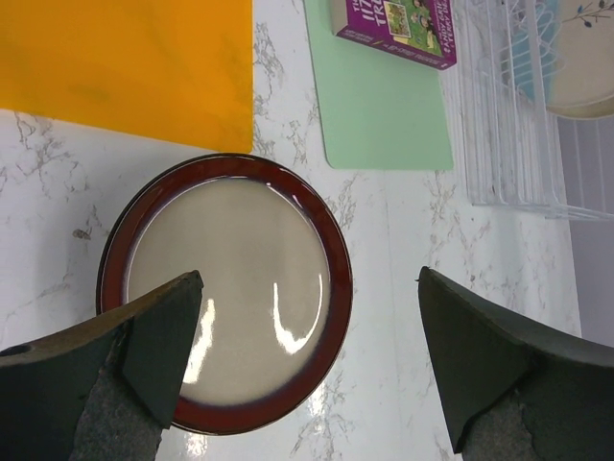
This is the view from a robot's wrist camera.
Operator: Depth estimate for the maroon-rimmed plate near (240,288), please. Give it in millimeters.
Robot: 303 millimetres
Operator: Looking at this photo, what's the depth of pixel (502,128), in millimeters?
Robot: 604 millimetres
Operator: Next, the distance between pixel (494,66) and the maroon-rimmed plate near (240,288). Give it in millimeters.
Robot: 564 millimetres
Operator: Tell me how far into the scene pixel (494,66) sits, measured from the camera. Give it in millimeters.
Robot: 607 millimetres
Operator: What depth does the camera see pixel (266,173) at, in millimeters?
Robot: 306 millimetres
